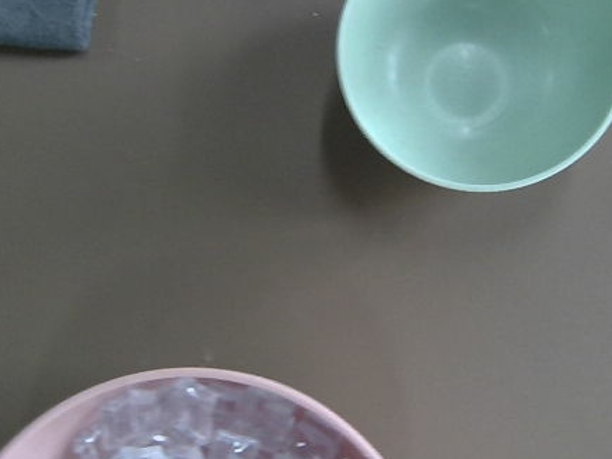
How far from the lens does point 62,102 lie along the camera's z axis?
1.218 feet

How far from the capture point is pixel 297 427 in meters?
0.293

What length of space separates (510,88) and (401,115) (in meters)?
0.061

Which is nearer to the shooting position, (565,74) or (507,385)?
(565,74)

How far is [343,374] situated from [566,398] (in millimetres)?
116

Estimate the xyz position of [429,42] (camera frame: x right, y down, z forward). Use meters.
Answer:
(0.066, -0.100, 0.340)

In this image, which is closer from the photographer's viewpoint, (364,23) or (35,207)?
(364,23)

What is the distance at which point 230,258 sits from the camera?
35.7 centimetres

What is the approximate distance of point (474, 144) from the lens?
336 millimetres

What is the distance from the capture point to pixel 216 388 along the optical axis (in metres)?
0.291

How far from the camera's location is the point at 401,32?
1.092 feet

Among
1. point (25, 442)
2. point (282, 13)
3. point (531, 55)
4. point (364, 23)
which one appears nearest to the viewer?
point (25, 442)

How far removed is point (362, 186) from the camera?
351 millimetres

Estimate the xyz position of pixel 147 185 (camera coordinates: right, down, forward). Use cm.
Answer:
(-8.8, -2.5, 36.4)

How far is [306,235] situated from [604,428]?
0.185 m

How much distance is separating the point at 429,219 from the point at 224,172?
4.53 inches

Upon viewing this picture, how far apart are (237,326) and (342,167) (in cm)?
10.4

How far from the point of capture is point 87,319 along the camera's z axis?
364 mm

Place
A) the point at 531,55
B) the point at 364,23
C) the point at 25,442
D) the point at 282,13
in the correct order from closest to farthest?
the point at 25,442 → the point at 364,23 → the point at 531,55 → the point at 282,13

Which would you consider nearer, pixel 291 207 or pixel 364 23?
pixel 364 23

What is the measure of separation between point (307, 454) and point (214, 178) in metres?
0.154

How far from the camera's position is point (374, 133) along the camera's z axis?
0.300m

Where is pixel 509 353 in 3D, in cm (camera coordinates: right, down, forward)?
(10.7, 6.5, 33.8)
